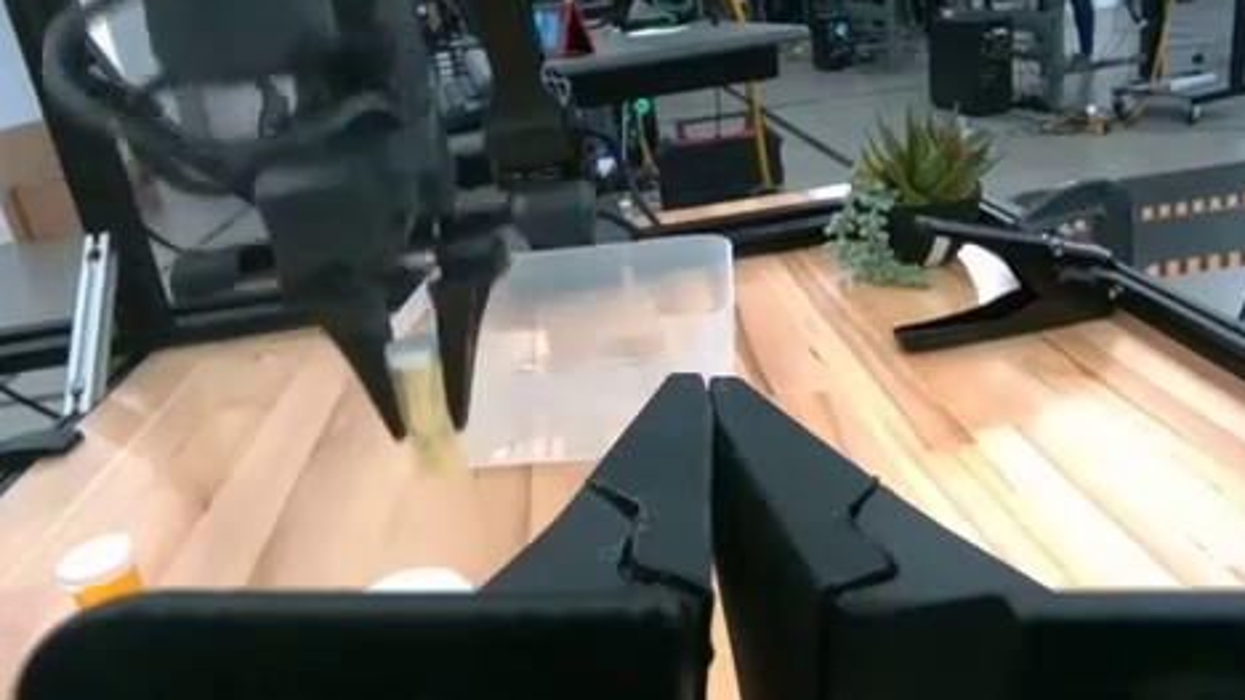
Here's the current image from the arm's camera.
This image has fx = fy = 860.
To slide the green plant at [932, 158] toward the centre of the photo, which side of it should you push on, right or left?

right

Which half of the photo would you search to find the green plant, left or right?

right

If you ran a tape measure from the lens to each object, which of the green plant or the white cap at [102, 557] would give the smaller reading?

the white cap

Counting pixel columns from the left edge, does the white cap at [102, 557] come after the middle column?

no

Would the green plant lead if the green plant and the white cap at [102, 557] got reeled in toward the camera together?

no

Does the left side of the frame lie nearer to the white cap at [102, 557] than the right side does?

yes

